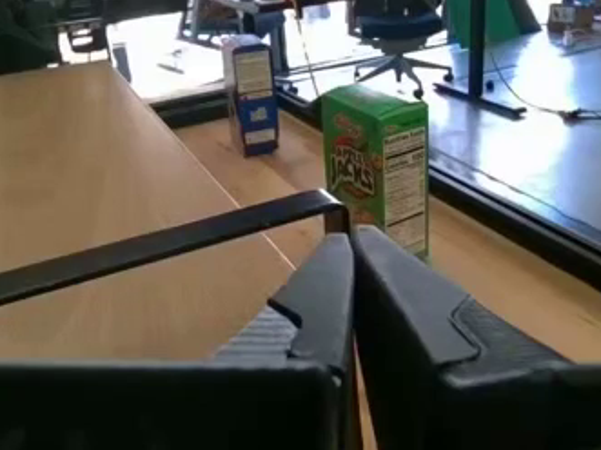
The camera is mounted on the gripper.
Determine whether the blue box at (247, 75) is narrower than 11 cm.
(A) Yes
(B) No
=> (A)
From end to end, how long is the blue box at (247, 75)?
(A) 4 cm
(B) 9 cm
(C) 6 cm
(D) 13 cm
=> (D)
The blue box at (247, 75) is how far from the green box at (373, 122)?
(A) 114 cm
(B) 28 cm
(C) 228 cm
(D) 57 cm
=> (B)
